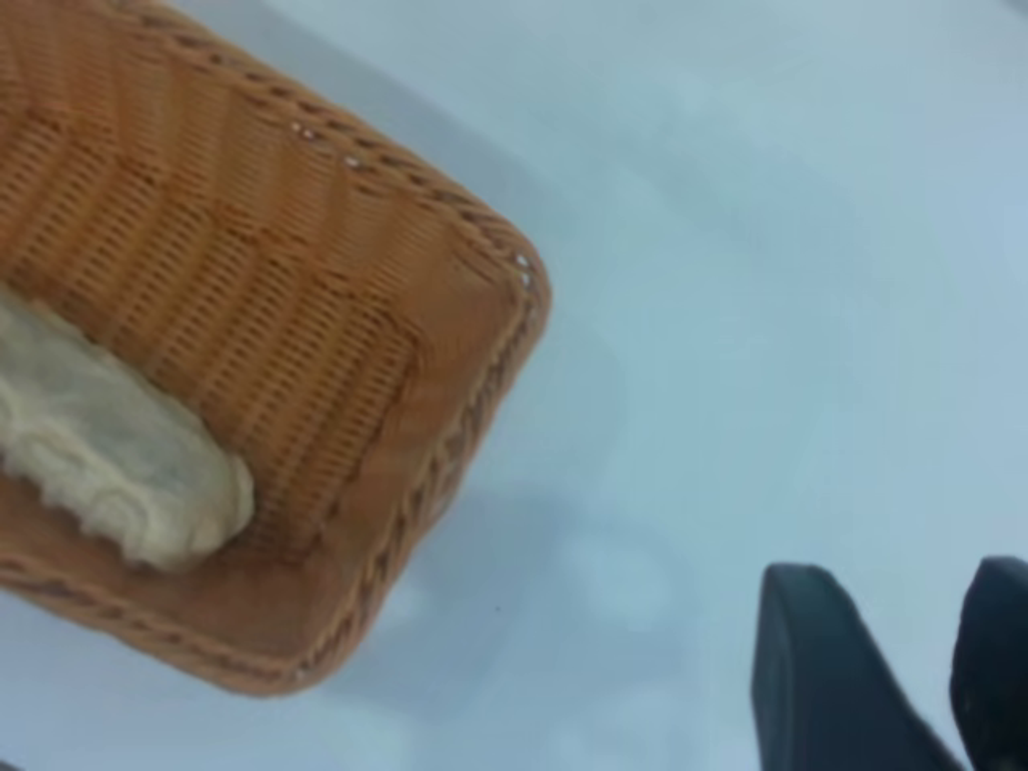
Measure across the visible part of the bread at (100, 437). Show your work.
Actual size ≈ 6.2 cm
Endpoints: (51, 507), (144, 377)
Size in pixels = √((144 − 51)² + (507 − 377)²) = 160 px
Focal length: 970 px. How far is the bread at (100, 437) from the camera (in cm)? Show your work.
Depth = focal length × actual size ÷ size in pixels = 970 × 6.2 ÷ 160 = 37.6 cm
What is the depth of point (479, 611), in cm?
44.5
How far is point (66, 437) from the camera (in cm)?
35.9
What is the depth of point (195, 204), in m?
0.434
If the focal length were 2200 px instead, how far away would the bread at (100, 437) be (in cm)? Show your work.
Depth = focal length × actual size ÷ size in pixels = 2200 × 6.2 ÷ 160 = 85.2 cm
